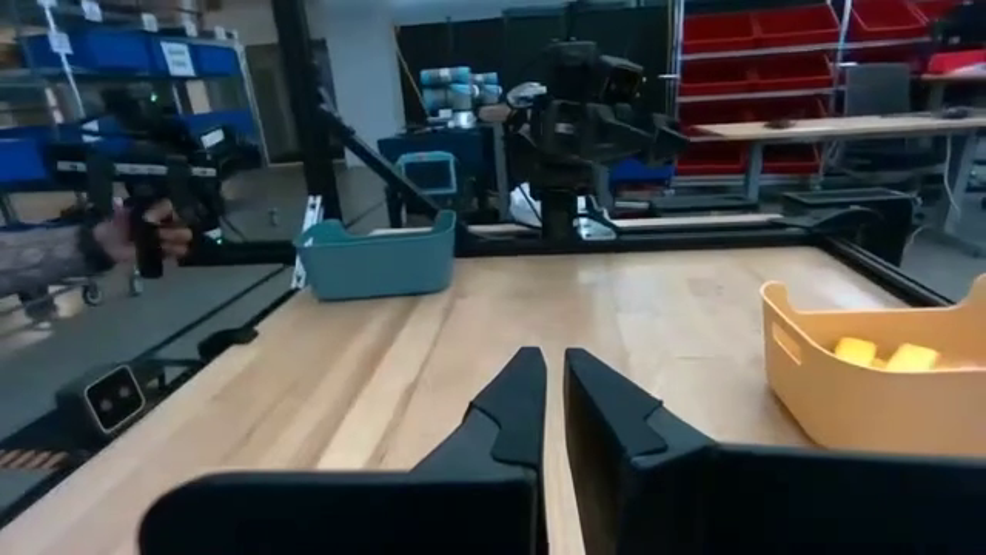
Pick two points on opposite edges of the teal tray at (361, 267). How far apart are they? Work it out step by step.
Real size ≈ 18.7 cm
Edge pixels: (302, 263), (453, 251)
Size in the image = √((453 − 302)² + (263 − 251)²) = 151 px
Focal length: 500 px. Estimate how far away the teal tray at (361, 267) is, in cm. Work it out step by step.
Depth = focal length × real size ÷ size in the image = 500 × 18.7 ÷ 151 = 61.9 cm
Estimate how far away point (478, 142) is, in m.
2.601
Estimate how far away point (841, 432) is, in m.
0.307
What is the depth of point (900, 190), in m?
3.295
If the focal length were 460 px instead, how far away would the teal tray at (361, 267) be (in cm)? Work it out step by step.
Depth = focal length × real size ÷ size in the image = 460 × 18.7 ÷ 151 = 57.0 cm
